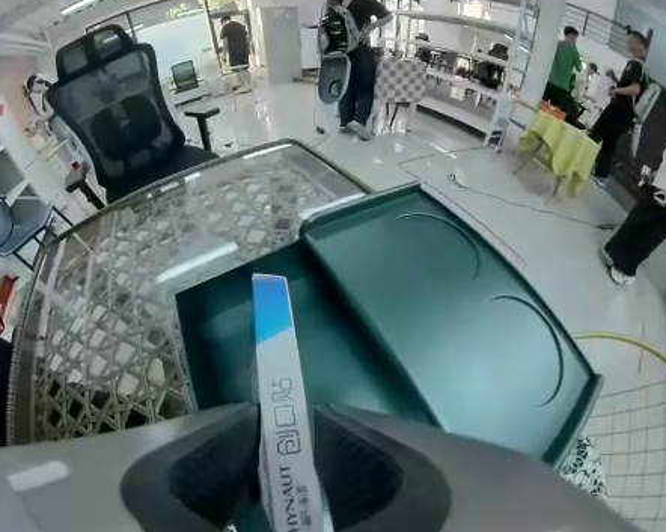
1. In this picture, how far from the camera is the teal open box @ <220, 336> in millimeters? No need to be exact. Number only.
177
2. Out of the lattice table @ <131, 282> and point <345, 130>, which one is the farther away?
point <345, 130>
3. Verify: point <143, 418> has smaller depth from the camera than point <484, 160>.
yes
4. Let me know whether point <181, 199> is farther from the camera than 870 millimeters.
no
